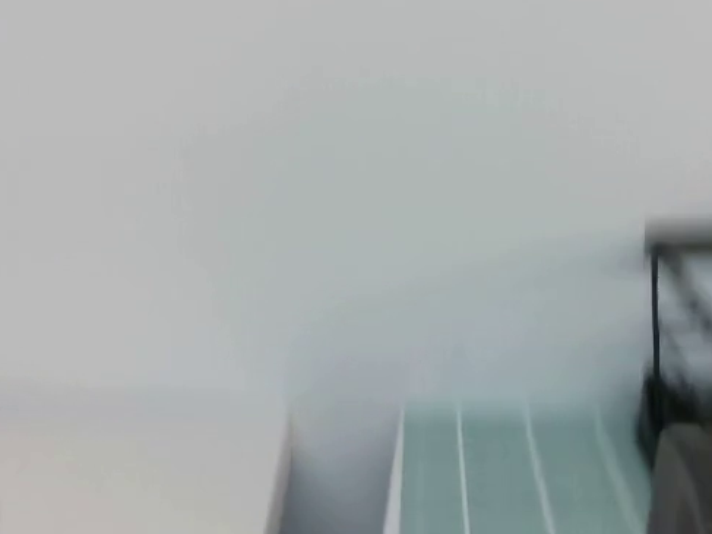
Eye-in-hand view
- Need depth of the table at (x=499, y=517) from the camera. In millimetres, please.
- ~528mm
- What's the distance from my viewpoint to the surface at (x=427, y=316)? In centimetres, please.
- ~63.4cm
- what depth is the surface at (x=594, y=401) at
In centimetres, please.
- ~64.3cm
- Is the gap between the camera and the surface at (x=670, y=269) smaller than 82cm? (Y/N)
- Y
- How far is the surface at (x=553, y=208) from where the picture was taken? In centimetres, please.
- ~60.2cm
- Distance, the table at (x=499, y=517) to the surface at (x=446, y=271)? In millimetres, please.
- ~175mm
